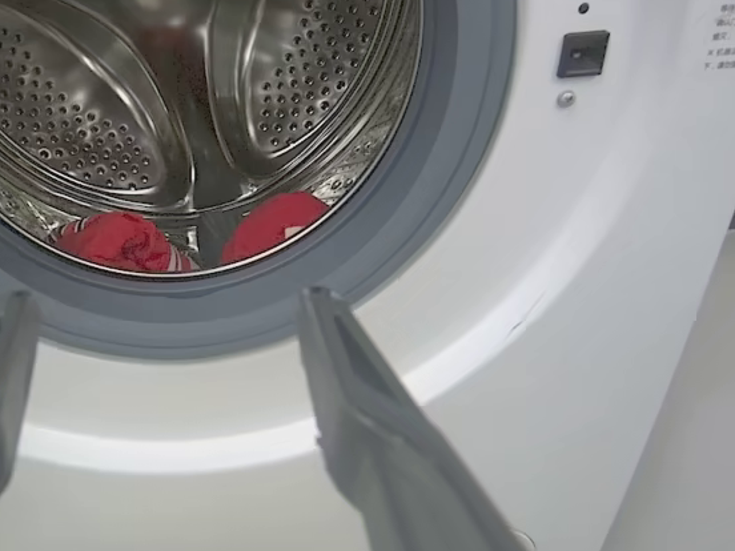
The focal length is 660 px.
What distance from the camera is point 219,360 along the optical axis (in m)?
0.417

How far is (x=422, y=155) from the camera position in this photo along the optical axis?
1.277ft

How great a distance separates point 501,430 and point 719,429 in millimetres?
474

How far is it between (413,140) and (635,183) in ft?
0.384

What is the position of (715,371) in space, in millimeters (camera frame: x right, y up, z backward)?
(412, -118, -934)

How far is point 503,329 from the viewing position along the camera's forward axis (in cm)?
43.8

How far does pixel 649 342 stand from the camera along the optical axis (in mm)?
469

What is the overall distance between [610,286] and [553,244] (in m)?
0.042

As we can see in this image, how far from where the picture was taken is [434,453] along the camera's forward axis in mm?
78

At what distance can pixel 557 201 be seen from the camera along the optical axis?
41.4 cm

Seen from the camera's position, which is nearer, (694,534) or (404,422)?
(404,422)

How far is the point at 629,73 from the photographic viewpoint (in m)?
0.379

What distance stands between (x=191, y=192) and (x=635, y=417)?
498 millimetres

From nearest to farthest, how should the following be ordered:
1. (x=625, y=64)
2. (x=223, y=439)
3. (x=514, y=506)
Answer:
(x=625, y=64), (x=223, y=439), (x=514, y=506)

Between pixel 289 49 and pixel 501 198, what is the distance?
1.285 ft

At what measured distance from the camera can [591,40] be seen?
0.368 m

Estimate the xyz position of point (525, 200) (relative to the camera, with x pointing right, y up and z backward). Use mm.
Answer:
(86, 43, -410)

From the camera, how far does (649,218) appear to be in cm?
41.3

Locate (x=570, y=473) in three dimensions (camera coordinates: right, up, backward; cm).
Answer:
(14.0, -14.2, -52.6)

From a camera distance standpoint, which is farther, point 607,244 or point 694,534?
point 694,534

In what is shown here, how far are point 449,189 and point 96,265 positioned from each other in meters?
0.249

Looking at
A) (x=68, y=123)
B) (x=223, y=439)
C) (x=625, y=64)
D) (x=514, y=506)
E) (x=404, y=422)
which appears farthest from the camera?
(x=68, y=123)

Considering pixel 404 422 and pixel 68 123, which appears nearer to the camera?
pixel 404 422
